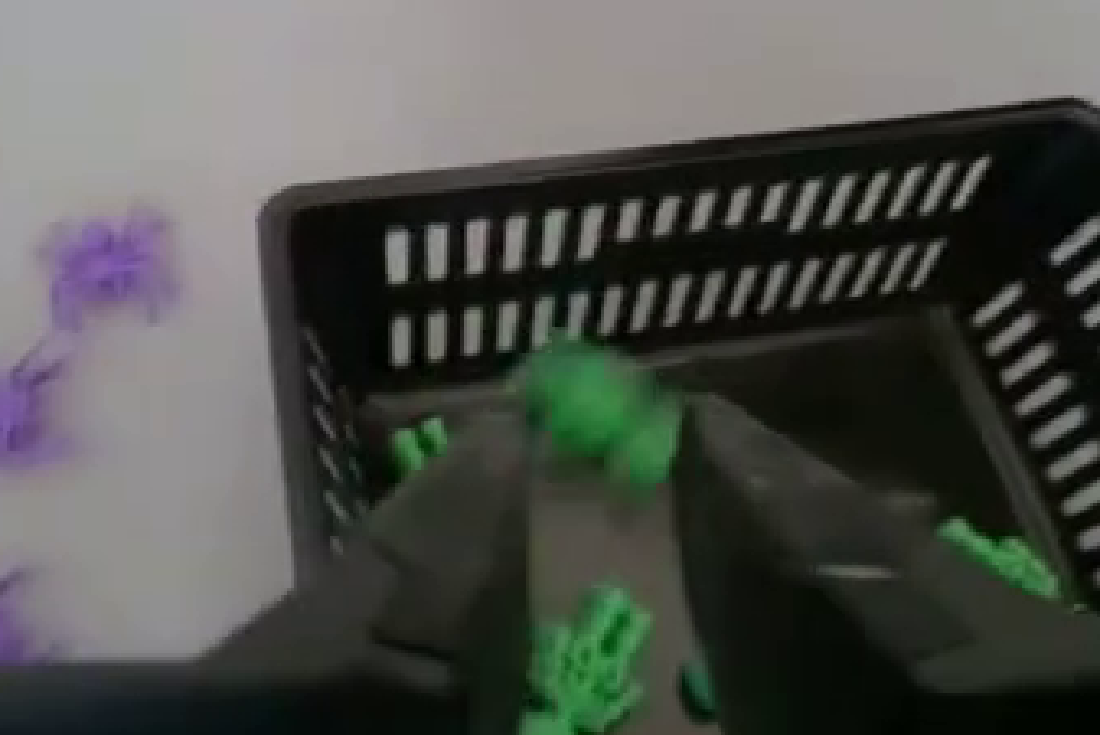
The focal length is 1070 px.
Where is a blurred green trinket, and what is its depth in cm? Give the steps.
Position in the image: (585, 406)
Edge pixels: (573, 459), (627, 358)
Apparent size = √((627 − 573)² + (459 − 358)²) = 115 px
Real size ≈ 2.2 cm
Distance from the camera = focal length × real size / apparent size = 1070 × 2.2 / 115 = 20.5 cm
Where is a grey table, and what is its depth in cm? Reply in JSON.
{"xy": [174, 27], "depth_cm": 25.4}
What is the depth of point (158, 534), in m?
0.192
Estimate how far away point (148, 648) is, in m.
0.182
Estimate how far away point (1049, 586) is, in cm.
19.6
